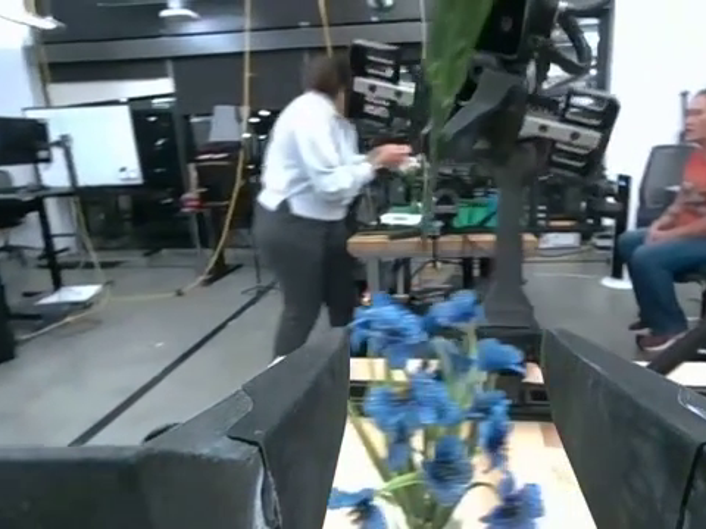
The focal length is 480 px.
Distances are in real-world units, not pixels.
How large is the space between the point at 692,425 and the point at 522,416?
63.0cm

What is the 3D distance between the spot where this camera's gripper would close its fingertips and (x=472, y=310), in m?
0.17

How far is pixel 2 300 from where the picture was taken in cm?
308.5

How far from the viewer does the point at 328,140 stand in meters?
1.88

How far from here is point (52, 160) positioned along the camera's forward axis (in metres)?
3.66

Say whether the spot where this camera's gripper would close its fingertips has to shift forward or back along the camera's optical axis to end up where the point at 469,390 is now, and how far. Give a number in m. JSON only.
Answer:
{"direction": "forward", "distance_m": 0.142}

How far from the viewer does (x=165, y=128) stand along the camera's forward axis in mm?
4988

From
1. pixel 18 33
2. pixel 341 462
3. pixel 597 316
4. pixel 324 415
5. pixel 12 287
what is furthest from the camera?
pixel 18 33

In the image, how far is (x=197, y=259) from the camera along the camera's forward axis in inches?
202.73

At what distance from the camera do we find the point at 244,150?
447.1cm

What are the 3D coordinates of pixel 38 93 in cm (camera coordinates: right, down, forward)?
(-307.8, -169.0, 501.7)

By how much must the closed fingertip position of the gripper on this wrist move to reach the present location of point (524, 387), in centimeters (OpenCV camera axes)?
(22.3, 15.5, 54.7)

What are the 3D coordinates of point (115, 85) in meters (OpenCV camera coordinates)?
(-2.373, -1.798, 5.047)

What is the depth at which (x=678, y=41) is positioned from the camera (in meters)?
3.46

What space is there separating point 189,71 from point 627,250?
432.8cm

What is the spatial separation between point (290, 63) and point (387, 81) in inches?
188.24

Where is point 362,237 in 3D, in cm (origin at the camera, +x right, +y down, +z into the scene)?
(4.6, -11.5, 204.0)

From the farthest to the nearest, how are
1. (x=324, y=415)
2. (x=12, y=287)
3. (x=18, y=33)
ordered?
(x=18, y=33) → (x=12, y=287) → (x=324, y=415)

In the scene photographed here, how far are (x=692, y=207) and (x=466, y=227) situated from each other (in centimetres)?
119.3

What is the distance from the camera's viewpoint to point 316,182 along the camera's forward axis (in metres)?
1.89

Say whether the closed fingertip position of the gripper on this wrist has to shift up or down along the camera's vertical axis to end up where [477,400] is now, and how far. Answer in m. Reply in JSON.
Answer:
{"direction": "down", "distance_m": 0.052}

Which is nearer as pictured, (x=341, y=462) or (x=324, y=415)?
(x=324, y=415)

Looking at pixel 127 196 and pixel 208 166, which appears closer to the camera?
pixel 208 166

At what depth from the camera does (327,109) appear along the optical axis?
1.90 meters

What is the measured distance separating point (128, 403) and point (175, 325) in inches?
42.38

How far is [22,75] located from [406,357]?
5.90 meters

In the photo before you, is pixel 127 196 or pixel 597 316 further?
pixel 127 196
